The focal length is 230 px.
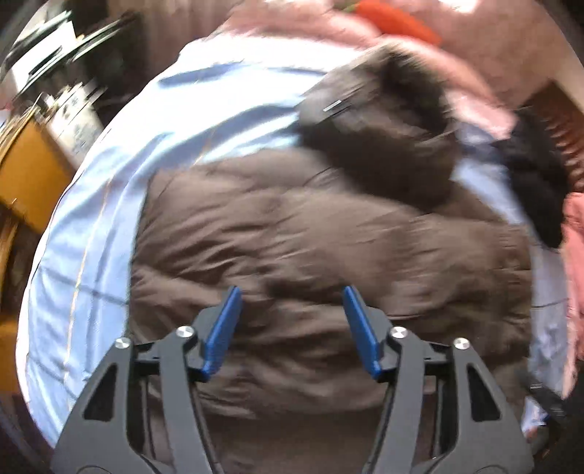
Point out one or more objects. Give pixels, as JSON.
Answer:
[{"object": "black garment", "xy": [537, 182]}, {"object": "yellow cabinet", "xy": [26, 164]}, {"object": "large brown puffer jacket", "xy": [310, 237]}, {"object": "orange toy", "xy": [397, 18]}, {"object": "light blue bedsheet", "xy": [91, 218]}]

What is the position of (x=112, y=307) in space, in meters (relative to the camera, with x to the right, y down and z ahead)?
(-0.239, 0.100, 0.215)

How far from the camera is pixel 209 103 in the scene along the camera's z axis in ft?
1.322

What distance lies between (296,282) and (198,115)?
0.386 metres

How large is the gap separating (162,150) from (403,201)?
391 mm

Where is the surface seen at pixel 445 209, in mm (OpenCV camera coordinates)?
(252, -37, 305)

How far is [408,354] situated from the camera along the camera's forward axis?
6.2 centimetres

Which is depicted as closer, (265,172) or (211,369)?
(211,369)

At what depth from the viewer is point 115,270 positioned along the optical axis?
0.770 feet

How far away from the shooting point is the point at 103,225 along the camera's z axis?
0.851ft

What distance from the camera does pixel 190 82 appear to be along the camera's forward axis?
0.442 meters

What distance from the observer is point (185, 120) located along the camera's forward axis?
1.223ft

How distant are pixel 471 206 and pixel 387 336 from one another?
0.394m

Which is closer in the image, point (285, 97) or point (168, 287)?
point (168, 287)

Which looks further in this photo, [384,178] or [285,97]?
[285,97]

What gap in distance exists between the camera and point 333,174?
0.303 meters

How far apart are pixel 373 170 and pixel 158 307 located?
0.987ft

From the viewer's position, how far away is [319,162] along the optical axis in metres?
0.315
